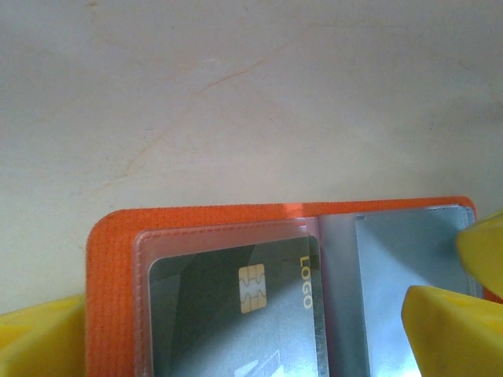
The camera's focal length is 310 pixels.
In this image, how far are the gripper's fingertips from the dark VIP card @ (x=236, y=312)? Reply in plain English. -> Around 0.020 meters, I'd say.
